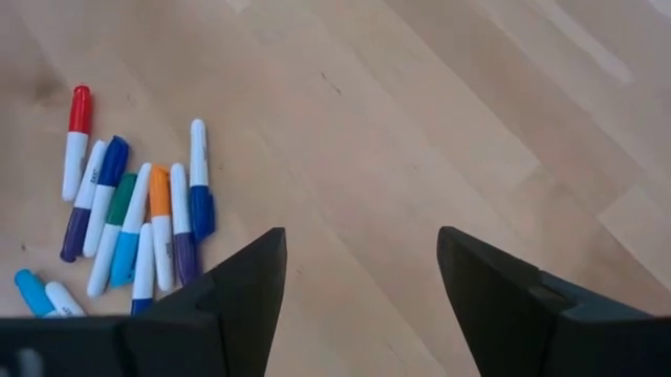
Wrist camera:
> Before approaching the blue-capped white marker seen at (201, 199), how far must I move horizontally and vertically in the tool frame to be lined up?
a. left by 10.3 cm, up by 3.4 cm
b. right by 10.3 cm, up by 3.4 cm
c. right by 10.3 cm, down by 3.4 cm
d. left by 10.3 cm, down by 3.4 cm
d.
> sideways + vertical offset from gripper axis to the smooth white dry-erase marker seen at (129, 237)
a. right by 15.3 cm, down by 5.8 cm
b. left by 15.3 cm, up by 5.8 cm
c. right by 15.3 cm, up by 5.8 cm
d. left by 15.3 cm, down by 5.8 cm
d.
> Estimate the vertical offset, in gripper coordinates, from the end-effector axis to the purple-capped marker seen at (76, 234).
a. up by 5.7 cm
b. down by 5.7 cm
b.
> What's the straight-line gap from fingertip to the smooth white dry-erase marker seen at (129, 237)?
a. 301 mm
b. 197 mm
b.
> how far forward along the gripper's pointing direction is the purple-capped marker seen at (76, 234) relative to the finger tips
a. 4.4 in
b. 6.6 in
a.
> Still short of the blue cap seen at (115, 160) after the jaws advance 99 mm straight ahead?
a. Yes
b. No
a.
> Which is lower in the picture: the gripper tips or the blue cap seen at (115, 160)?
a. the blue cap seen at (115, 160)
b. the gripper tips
b.
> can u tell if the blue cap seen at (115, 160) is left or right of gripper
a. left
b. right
a.
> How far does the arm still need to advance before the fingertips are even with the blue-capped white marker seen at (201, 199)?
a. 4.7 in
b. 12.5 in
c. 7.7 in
a.
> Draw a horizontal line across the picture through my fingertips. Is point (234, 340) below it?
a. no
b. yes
b.
